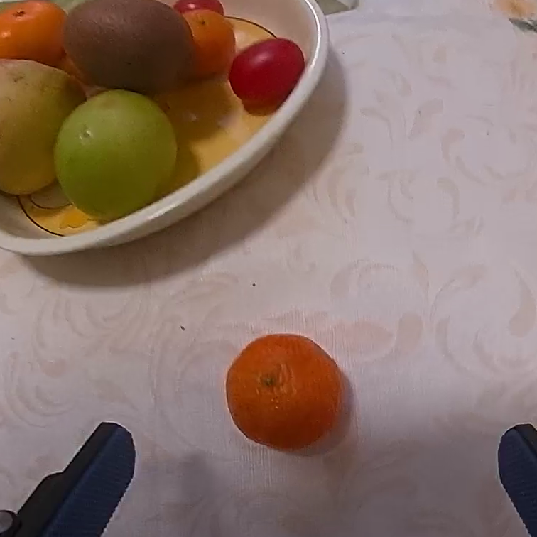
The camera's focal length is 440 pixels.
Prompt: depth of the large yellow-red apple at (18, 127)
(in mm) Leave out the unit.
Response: 139

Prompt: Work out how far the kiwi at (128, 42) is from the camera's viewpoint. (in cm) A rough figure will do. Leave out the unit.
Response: 14

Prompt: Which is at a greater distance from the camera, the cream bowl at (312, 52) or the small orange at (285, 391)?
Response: cream bowl

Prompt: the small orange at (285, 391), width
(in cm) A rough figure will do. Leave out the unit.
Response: 4

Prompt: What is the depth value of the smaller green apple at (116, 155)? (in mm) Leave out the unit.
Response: 143

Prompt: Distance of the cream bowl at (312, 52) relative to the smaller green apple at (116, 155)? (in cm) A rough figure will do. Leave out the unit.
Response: 9

